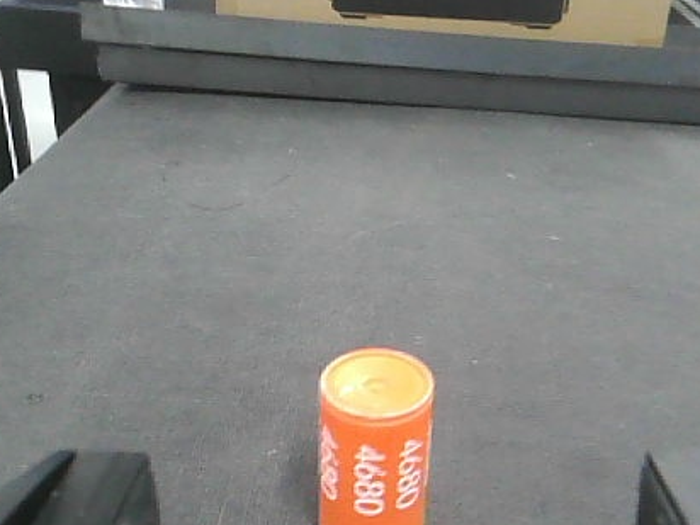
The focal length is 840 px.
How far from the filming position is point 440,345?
49.7 centimetres

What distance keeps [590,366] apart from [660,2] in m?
0.517

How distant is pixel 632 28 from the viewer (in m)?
0.857

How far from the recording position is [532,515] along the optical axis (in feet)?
1.247

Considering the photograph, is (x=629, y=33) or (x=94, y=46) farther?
(x=94, y=46)

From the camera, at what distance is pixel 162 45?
844 millimetres

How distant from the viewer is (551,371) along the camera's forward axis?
48.0 centimetres

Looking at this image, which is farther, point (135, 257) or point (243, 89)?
point (243, 89)

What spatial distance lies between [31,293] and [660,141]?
1.943 ft

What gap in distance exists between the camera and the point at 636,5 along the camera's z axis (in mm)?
846

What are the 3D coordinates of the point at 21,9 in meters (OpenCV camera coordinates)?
(-0.465, -0.360, 1.228)

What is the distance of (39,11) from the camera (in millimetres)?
1227

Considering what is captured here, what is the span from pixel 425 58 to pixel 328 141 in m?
0.144

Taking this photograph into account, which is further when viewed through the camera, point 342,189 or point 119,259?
point 342,189

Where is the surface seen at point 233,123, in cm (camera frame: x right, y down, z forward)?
(-11.1, -13.3, 81.1)

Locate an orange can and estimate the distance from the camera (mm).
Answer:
(372,457), 323 mm

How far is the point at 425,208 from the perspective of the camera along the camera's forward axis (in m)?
0.663

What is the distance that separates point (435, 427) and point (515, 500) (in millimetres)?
62
